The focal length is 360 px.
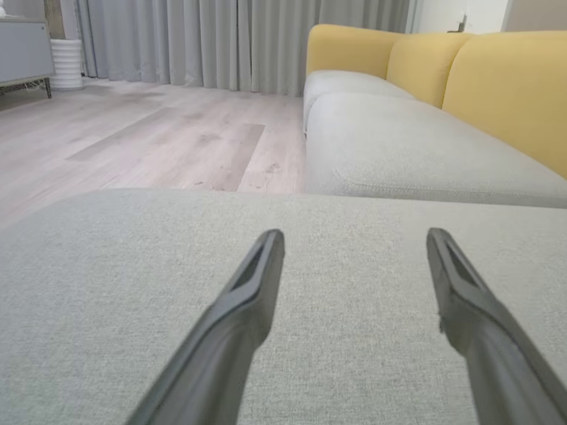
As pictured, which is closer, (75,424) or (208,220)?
(75,424)

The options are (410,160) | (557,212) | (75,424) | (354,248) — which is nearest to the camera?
(75,424)

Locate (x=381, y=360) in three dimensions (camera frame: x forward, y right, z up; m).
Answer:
(0.217, 0.061, -0.094)

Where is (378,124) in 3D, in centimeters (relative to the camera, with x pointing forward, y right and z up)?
(92.9, 25.3, 23.8)

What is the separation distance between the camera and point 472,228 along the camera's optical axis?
36.9 centimetres

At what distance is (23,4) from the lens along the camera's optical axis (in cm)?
274.2

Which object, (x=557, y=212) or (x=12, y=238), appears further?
(x=557, y=212)

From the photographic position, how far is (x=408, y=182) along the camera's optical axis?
61.9 cm

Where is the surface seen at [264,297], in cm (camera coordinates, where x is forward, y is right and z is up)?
(8.3, -0.4, -1.9)

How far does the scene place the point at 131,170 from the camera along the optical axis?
5.098 feet

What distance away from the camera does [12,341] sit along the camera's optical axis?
248 mm

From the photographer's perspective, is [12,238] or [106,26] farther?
[106,26]

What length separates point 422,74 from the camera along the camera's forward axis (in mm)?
1782

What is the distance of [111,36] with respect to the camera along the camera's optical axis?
3.499 m

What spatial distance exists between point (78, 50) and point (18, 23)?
64.8cm

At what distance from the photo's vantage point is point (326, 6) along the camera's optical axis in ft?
10.713

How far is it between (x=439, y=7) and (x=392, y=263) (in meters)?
2.788

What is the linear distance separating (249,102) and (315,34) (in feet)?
2.512

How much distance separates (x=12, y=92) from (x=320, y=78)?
2193 mm

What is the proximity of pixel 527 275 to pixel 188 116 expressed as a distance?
7.913ft

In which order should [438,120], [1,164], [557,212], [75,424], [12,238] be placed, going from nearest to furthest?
[75,424], [12,238], [557,212], [438,120], [1,164]

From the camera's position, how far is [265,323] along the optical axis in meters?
0.086

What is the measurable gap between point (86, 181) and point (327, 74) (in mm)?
1535
